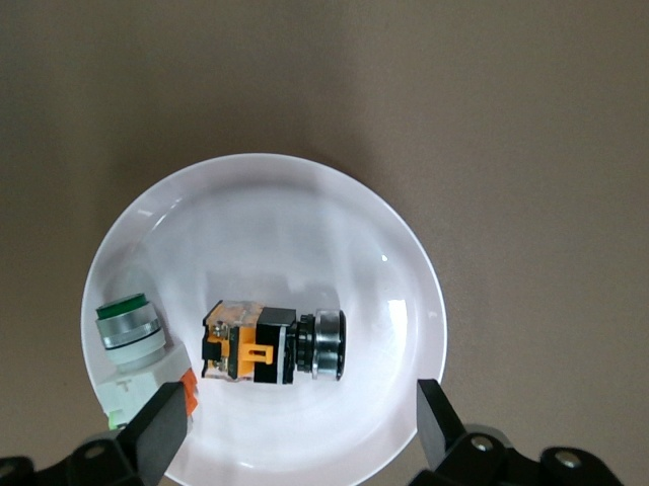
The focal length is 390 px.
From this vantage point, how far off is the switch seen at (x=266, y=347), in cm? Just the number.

17.7

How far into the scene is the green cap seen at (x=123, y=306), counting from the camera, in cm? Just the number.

18.6

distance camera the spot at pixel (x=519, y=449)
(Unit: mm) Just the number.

218

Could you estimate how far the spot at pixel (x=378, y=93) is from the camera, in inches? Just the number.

7.7

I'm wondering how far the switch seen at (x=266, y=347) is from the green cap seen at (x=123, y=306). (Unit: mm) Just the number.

73

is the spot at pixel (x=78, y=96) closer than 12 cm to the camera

no

